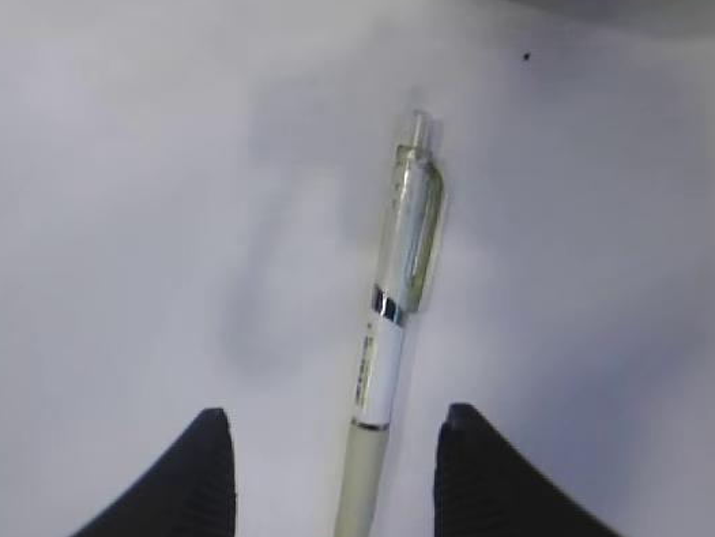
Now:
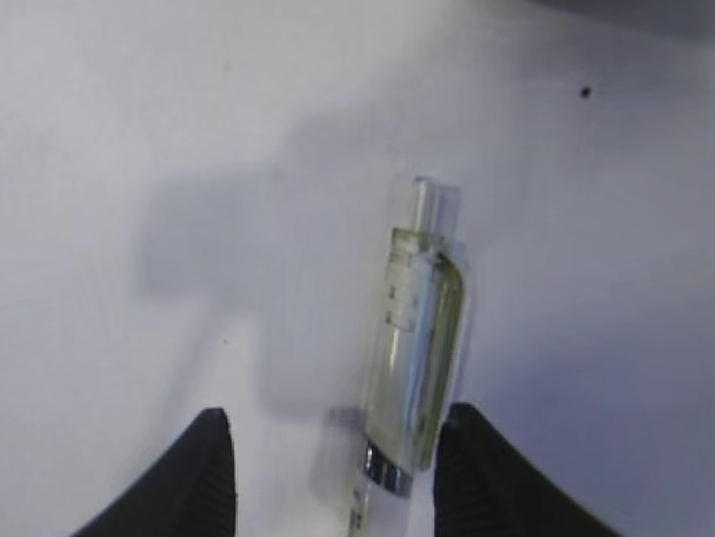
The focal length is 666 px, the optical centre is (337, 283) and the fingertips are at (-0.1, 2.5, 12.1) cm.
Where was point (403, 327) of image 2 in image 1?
[404, 210]
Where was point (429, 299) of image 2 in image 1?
[421, 192]
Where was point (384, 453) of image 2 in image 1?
[388, 296]
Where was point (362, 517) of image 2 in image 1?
[373, 339]
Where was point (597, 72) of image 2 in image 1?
[535, 44]
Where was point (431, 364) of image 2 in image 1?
[421, 238]
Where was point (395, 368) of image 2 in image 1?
[398, 238]
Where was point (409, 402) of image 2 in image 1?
[406, 261]
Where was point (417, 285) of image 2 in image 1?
[413, 181]
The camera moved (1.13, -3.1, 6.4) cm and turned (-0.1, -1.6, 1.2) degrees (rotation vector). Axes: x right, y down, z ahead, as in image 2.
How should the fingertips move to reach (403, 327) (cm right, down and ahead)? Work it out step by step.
In image 1: (404, 210)
Lens distortion: small
With the camera's turn undone = (404, 210) rotated by (0.1, 1.6, -1.2) degrees = (421, 207)
Parallax in y = 207 − 327 = -120 px
Pixels from centre = 207 − 283 = -76 px
Depth = (focal length × move down − pixels from centre × move ahead) / parallax = (666 × (-3.1) − (-76) × 6.4) / (-120) = (-2064.6 − (-486.4)) / (-120) = -1578.2 / (-120) = 13.2 cm
Right of the camera = (x − centre x) × depth / focal length = (403 − 337) × 13.2 / 666 = 1.3 cm
Down from the camera = (y − centre y) × depth / focal length = (327 − 283) × 13.2 / 666 = 0.9 cm
From the fingertips = (right, down, depth) − fingertips = (1.3, 0.9, 13.2) − (-0.1, 2.5, 12.1) = (1.4, -1.6, 1.1) cm
Would the fingertips close on that exact spot? no
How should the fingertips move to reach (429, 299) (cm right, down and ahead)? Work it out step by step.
In image 1: (421, 192)
Lens distortion: small
With the camera's turn undone = (421, 192) rotated by (0.1, 1.6, -1.2) degrees = (438, 189)
Parallax in y = 189 − 299 = -110 px
Pixels from centre = 189 − 283 = -94 px
Depth = (focal length × move down − pixels from centre × move ahead) / parallax = (666 × (-3.1) − (-94) × 6.4) / (-110) = (-2064.6 − (-601.6)) / (-110) = -1463 / (-110) = 13.3 cm
Right of the camera = (x − centre x) × depth / focal length = (429 − 337) × 13.3 / 666 = 1.8 cm
Down from the camera = (y − centre y) × depth / focal length = (299 − 283) × 13.3 / 666 = 0.3 cm
From the fingertips = (right, down, depth) − fingertips = (1.8, 0.3, 13.3) − (-0.1, 2.5, 12.1) = (1.9, -2.2, 1.2) cm
Would the fingertips close on that exact spot? no
